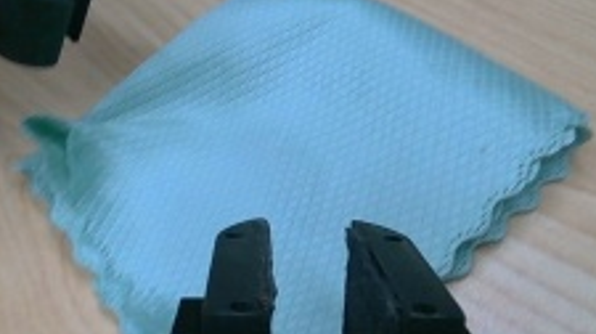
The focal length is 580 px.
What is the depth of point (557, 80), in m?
0.172
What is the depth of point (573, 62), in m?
0.175
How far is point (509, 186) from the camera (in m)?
0.151
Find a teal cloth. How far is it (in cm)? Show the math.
Pixel: (313, 115)
Edges: (119, 316), (425, 26)
Size in pixels = sqrt((425 - 119)^2 + (316 - 26)^2) = 422 px
True size: about 12.7 cm
Depth = focal length * true size / size in pixels = 580 * 12.7 / 422 = 17.5 cm
